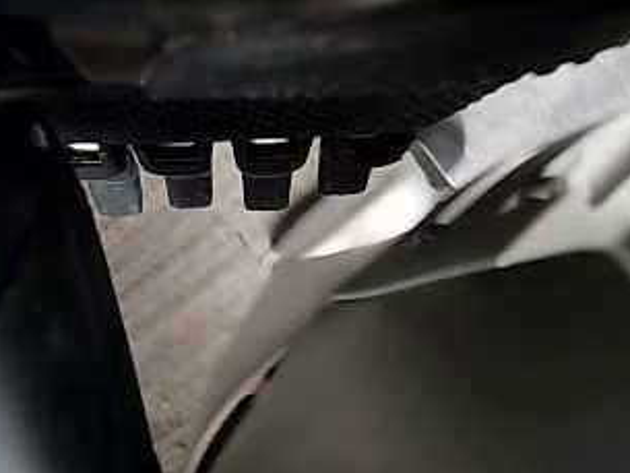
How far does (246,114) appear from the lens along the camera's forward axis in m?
0.081

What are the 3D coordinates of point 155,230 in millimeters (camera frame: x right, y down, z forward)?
(-164, -7, 634)

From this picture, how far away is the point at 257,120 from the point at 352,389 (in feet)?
0.134

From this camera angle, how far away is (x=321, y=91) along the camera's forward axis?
0.065 m

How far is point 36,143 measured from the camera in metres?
0.056

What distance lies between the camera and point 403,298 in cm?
10.5

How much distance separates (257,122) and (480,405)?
0.153ft

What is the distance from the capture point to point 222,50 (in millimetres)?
54

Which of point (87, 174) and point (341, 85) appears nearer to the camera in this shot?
point (341, 85)

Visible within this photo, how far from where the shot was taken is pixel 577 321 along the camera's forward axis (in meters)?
0.089

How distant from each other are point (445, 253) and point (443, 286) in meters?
0.019

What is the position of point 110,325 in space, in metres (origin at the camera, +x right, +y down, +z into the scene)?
(-0.021, 0.009, 0.062)

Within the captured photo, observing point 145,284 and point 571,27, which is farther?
point 145,284

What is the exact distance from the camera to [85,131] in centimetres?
7.8

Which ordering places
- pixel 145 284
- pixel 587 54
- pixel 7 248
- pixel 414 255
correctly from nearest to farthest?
pixel 7 248, pixel 587 54, pixel 414 255, pixel 145 284

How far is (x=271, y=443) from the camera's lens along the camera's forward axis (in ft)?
0.310

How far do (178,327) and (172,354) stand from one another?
33 millimetres

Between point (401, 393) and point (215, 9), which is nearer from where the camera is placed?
point (215, 9)

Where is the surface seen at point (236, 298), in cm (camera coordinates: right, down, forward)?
(-8.1, 6.4, 64.0)

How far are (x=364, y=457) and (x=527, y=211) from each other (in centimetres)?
9.3

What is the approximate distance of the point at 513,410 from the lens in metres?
0.080

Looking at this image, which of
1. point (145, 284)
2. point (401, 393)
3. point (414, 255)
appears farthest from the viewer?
point (145, 284)
